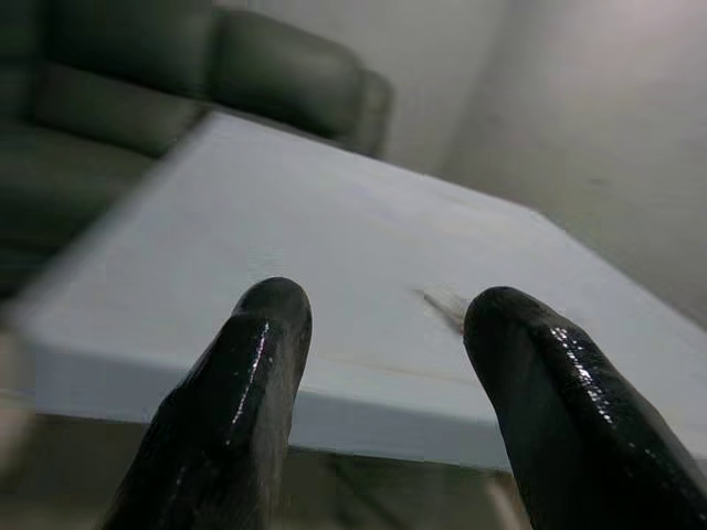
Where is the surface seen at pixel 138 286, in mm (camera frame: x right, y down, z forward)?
(-134, 13, 272)

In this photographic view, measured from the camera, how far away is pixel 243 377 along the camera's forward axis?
64mm

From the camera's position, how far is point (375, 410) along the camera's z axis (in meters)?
0.266

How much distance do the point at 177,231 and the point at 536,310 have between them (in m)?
0.328

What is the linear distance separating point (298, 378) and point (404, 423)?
20.2 cm

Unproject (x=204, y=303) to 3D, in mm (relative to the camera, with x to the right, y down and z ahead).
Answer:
(-97, 24, 281)

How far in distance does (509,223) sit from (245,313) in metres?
0.807

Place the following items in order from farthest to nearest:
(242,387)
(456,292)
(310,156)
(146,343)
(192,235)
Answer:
(310,156) → (456,292) → (192,235) → (146,343) → (242,387)

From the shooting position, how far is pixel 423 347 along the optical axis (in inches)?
12.85

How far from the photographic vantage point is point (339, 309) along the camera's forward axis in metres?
0.334

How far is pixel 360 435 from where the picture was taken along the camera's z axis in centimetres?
27.1

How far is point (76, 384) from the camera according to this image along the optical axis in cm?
22.6

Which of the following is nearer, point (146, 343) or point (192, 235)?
point (146, 343)

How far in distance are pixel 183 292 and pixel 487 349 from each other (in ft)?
0.766

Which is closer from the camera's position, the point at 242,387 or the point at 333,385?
the point at 242,387

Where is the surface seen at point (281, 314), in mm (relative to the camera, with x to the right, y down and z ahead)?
(-15, 9, 83)

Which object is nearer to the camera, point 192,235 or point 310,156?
point 192,235

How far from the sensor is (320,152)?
2.661 feet

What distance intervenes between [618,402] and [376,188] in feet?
2.275

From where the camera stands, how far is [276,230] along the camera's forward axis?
433 millimetres

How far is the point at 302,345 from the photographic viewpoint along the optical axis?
93mm

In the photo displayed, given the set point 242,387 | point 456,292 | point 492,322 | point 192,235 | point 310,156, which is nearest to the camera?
point 242,387

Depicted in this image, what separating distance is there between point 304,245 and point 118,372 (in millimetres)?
218
